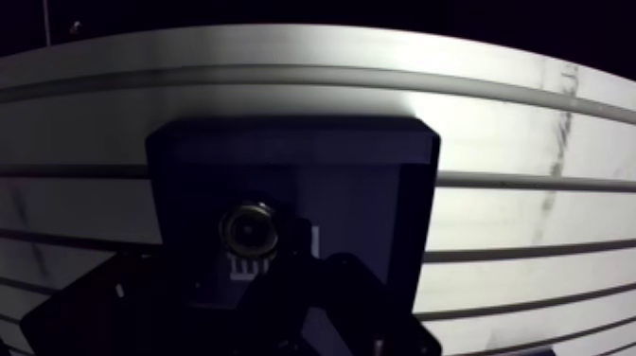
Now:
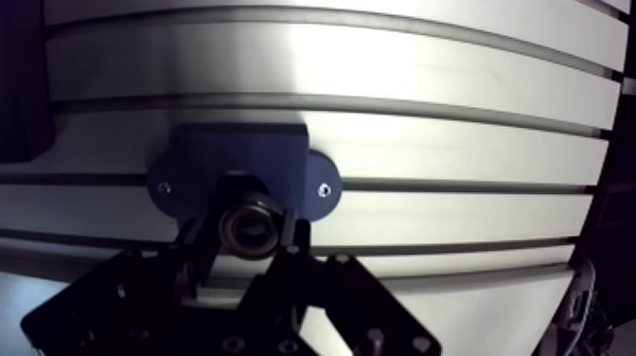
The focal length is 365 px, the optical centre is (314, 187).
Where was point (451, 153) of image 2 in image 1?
[608, 342]
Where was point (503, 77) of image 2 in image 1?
out of view
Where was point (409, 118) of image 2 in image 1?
[598, 333]
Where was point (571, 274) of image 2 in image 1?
out of view
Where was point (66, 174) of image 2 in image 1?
out of view
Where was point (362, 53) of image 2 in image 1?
[593, 310]
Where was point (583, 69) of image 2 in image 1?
out of view
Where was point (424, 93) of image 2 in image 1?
[610, 320]
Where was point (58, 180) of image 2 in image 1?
out of view
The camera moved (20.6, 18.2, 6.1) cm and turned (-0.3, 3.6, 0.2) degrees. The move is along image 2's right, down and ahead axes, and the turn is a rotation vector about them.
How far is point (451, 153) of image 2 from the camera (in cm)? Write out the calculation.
Match in image 1: (608, 342)
Lens distortion: too large to triangulate
Depth ≈ 22.2 cm
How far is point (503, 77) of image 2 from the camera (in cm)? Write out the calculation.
Match in image 1: out of view, so can't triangulate
Depth ≈ 20.3 cm
